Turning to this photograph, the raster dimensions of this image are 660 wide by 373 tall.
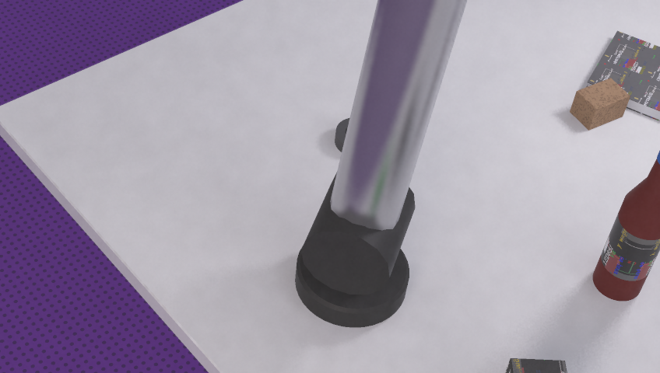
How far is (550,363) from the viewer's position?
117.4cm

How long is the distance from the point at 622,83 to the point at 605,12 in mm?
188

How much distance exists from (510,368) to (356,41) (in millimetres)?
634

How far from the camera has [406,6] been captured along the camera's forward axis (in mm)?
970

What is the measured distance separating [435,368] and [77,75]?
654 mm

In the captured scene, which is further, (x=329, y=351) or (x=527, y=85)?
(x=527, y=85)

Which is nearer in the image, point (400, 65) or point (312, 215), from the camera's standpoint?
point (400, 65)

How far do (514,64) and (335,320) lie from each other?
0.558 metres

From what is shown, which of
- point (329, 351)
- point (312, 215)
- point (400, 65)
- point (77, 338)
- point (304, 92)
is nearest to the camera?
point (400, 65)

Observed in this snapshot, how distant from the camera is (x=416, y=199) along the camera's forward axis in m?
1.428

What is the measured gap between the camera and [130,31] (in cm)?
271.4

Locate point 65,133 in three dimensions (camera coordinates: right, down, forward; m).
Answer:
(-0.347, -0.070, 1.455)

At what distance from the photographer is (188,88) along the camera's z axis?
5.036 feet

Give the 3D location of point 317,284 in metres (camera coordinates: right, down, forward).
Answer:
(-0.015, 0.113, 1.276)

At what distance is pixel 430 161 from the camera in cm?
147.8

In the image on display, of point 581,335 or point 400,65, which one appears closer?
point 400,65

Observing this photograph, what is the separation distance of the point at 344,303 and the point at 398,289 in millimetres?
67

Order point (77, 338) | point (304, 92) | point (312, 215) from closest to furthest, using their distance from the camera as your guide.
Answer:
1. point (312, 215)
2. point (304, 92)
3. point (77, 338)

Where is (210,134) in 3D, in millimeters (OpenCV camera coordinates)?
(-159, -70, 1477)

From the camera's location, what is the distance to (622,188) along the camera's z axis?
58.02 inches

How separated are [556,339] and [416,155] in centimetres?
32.2

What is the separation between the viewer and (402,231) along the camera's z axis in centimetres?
123.6

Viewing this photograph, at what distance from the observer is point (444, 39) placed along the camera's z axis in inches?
39.39
